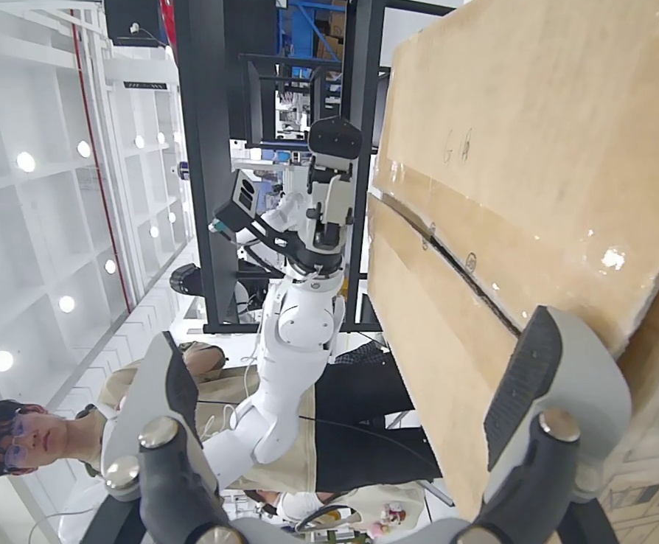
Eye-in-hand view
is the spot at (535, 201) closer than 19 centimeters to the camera yes
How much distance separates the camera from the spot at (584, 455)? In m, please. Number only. 0.067
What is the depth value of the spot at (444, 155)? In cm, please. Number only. 19.7
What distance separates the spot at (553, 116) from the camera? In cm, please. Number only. 11.2
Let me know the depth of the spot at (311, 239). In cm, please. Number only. 41.3
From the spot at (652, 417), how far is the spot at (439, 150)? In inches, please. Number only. 6.5
